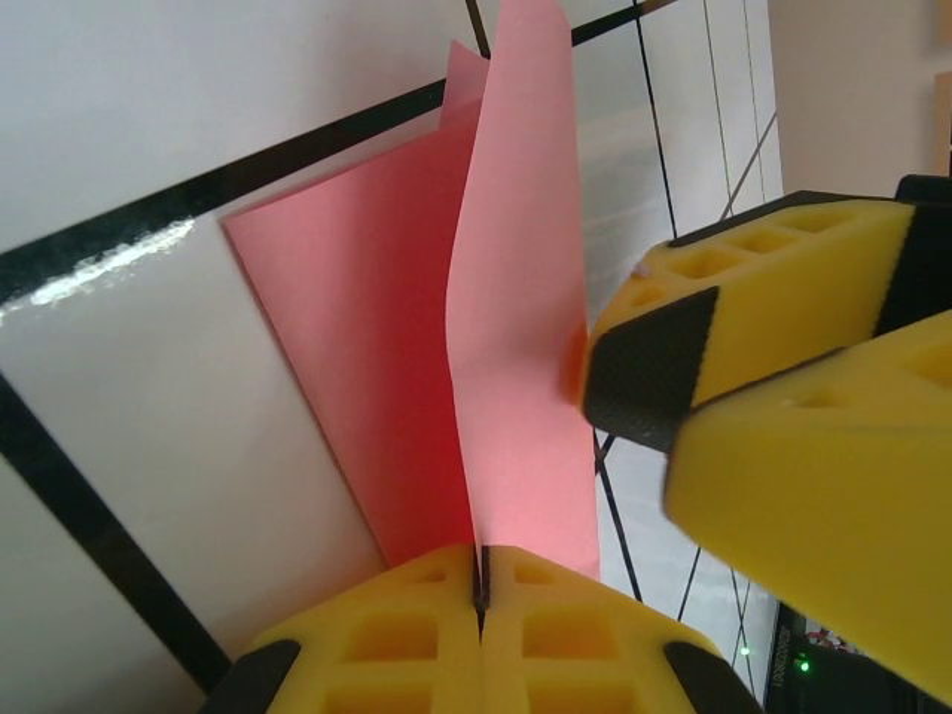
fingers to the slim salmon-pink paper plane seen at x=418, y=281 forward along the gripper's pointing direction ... 24 millimetres
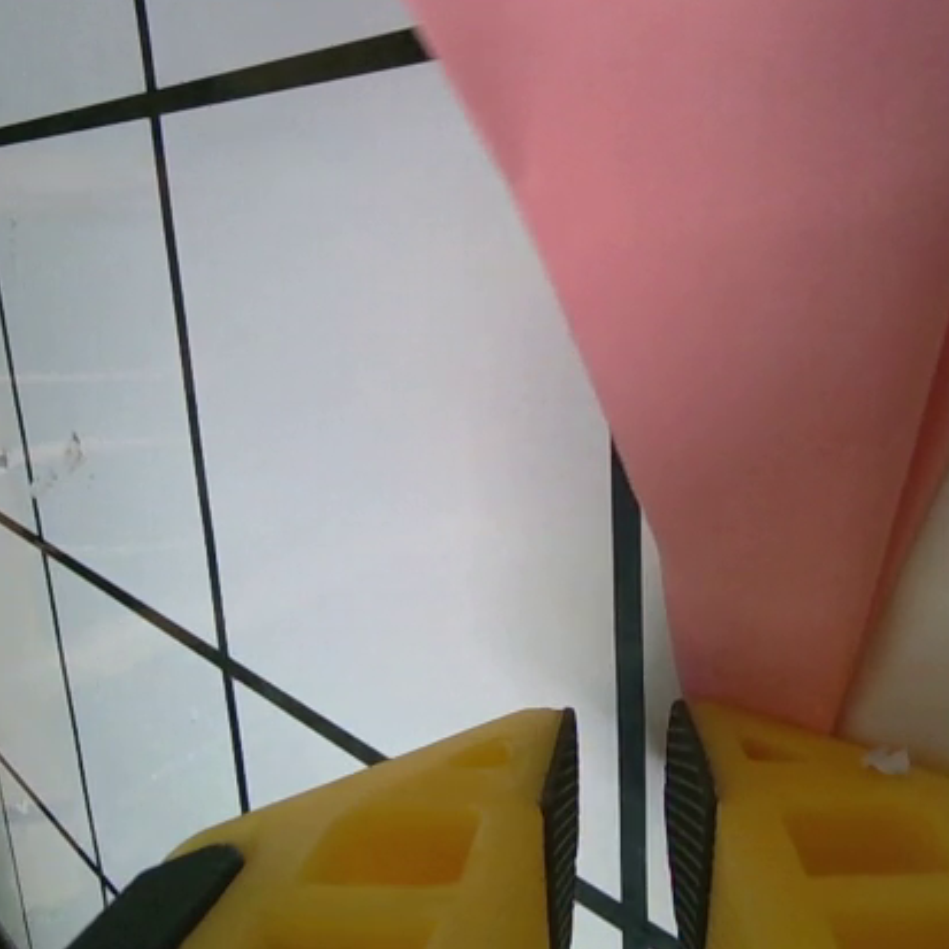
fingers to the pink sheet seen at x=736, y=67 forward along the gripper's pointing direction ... 7 millimetres
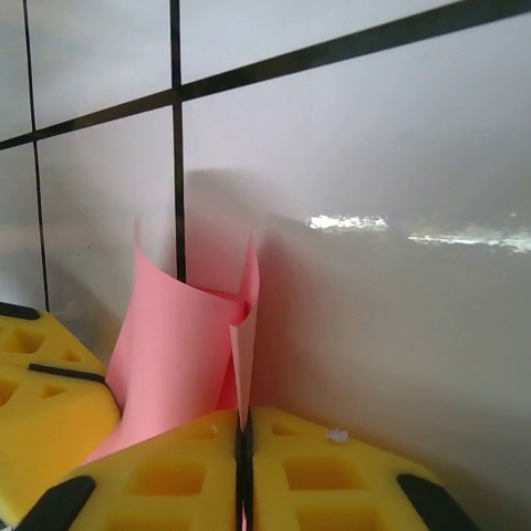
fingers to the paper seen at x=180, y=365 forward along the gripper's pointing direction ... 10 millimetres
